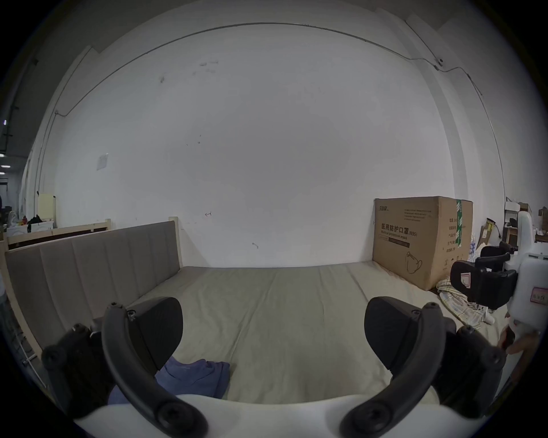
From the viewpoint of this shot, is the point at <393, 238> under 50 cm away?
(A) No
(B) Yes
(A) No
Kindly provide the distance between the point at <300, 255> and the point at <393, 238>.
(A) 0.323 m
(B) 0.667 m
(B) 0.667 m
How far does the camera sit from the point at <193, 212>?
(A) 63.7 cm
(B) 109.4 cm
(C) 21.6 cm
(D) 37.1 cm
(B) 109.4 cm
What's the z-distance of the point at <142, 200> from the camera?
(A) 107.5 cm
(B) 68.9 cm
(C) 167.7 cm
(A) 107.5 cm
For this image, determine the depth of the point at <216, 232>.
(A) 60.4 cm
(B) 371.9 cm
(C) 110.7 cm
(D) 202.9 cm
(C) 110.7 cm
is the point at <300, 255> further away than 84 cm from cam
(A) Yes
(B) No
(A) Yes
